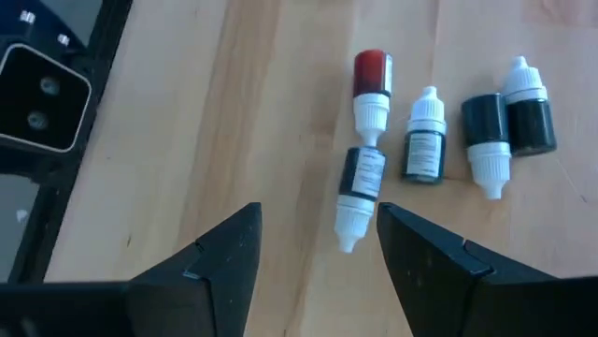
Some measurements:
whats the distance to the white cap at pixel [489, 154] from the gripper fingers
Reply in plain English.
From the end effector fingertips to the white cap at pixel [489, 154] it is 8.2 centimetres.

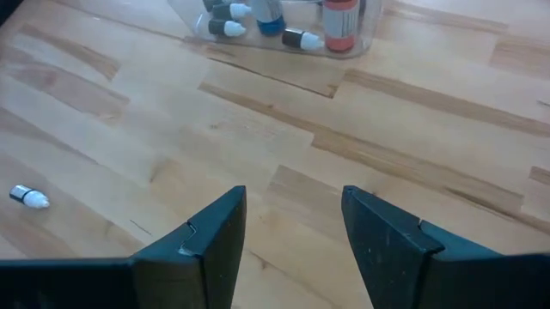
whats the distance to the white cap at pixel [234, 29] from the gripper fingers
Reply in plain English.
From the end effector fingertips to the white cap at pixel [234, 29] it is 30.4 centimetres.

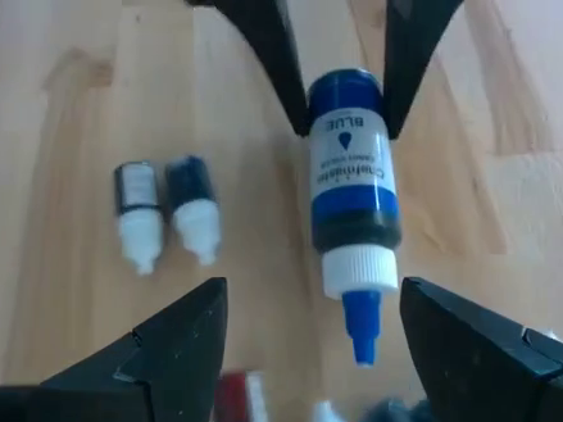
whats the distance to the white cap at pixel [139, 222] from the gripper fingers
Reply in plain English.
From the end effector fingertips to the white cap at pixel [139, 222] it is 9.6 centimetres.

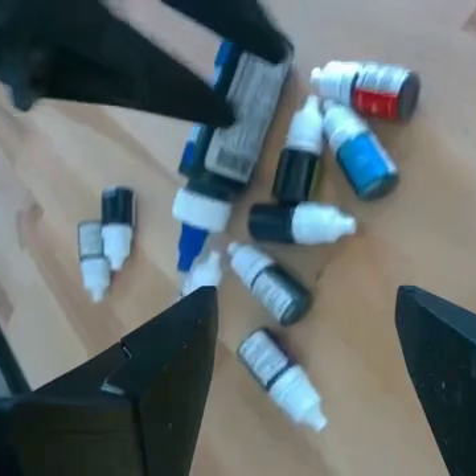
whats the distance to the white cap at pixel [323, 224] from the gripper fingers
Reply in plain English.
From the end effector fingertips to the white cap at pixel [323, 224] it is 7.7 centimetres.

